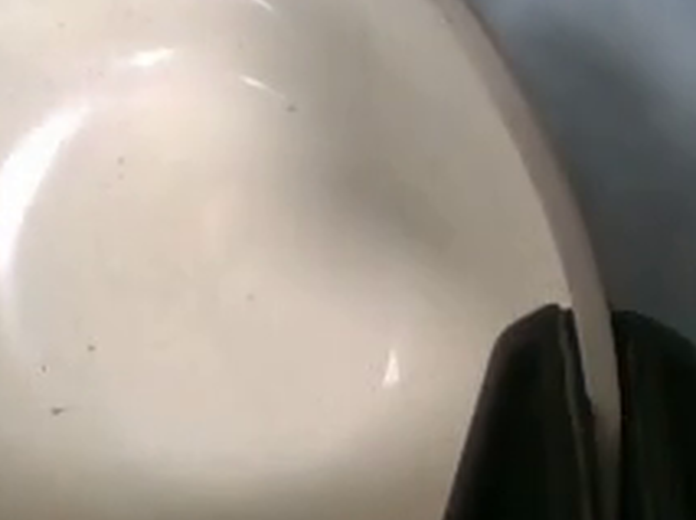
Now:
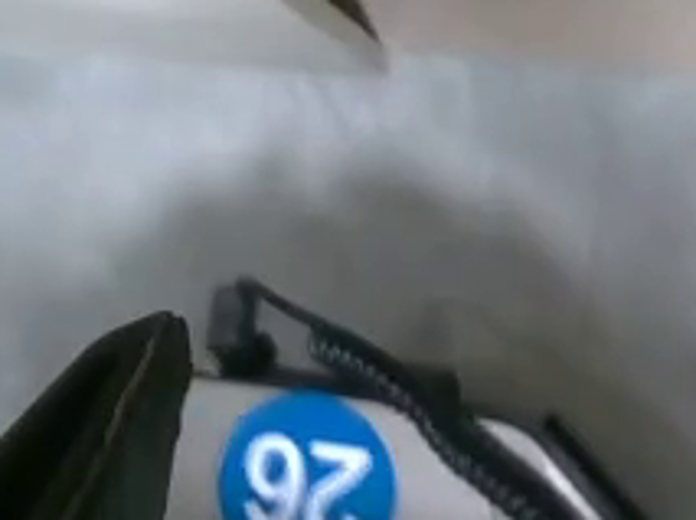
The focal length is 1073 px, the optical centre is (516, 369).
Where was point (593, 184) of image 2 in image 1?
out of view
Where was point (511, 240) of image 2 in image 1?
out of view
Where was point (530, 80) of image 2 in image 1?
out of view
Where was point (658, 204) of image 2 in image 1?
out of view
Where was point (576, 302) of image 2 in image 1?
out of view
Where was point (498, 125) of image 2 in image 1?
out of view
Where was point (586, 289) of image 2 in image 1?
out of view
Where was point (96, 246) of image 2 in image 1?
out of view
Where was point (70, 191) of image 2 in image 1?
out of view
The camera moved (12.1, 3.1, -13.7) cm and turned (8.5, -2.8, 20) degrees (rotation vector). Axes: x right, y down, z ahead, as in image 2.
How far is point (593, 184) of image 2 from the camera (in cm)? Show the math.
Match in image 1: out of view, so can't triangulate
Depth by eye ≈ 75.3 cm
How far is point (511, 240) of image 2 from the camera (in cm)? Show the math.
Match in image 1: out of view, so can't triangulate
Depth by eye ≈ 77.0 cm
